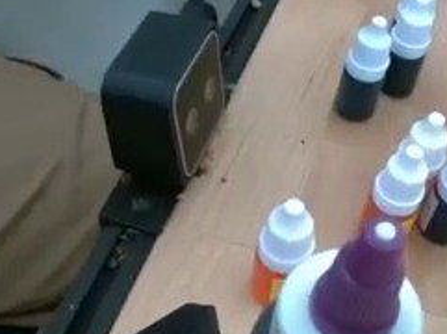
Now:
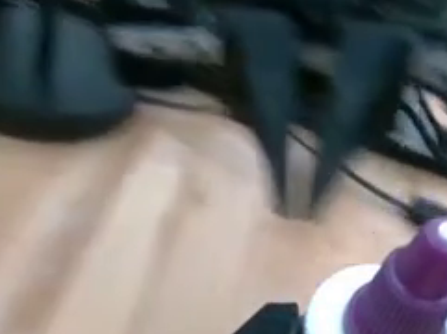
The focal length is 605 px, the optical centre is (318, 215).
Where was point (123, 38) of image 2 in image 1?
out of view
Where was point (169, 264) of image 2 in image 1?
out of view
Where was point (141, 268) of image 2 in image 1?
out of view
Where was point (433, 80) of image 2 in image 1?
out of view
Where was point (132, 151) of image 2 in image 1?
out of view
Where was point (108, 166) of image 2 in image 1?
out of view
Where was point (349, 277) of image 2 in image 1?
moved
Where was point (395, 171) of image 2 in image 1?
out of view
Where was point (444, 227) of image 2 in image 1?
moved
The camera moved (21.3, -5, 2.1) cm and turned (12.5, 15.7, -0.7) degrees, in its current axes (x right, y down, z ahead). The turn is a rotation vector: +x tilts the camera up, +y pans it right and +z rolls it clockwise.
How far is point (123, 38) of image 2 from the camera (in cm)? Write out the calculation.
Match in image 1: out of view, so can't triangulate
Depth by eye: about 24.8 cm
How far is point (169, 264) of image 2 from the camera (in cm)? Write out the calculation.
Match in image 1: out of view, so can't triangulate
Depth by eye: about 39.5 cm
